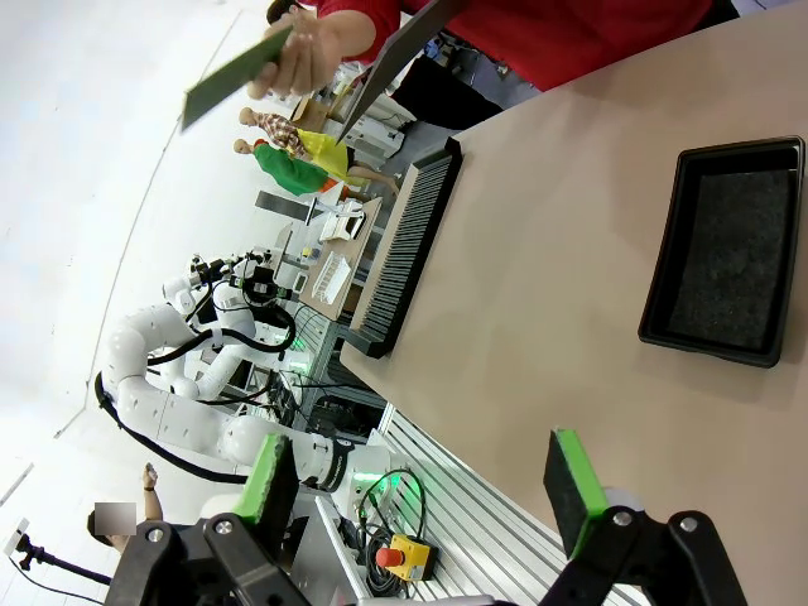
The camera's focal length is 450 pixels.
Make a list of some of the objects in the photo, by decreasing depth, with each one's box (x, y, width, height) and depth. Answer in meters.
mannequin: [234, 139, 136, 63], 4.543 m
yellow emergency stop box: [386, 534, 52, 48], 0.757 m
black plastic tray: [639, 136, 166, 231], 0.310 m

